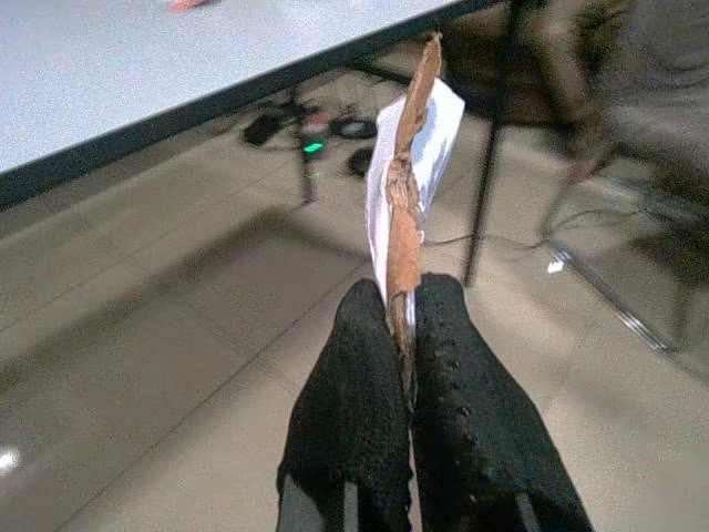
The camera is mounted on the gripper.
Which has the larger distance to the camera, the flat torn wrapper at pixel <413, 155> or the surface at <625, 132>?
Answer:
the surface at <625, 132>
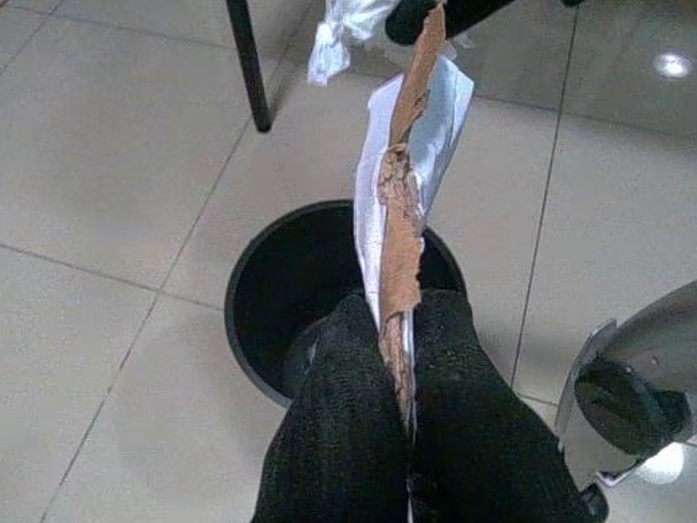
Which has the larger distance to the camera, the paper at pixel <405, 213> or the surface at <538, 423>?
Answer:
the paper at pixel <405, 213>
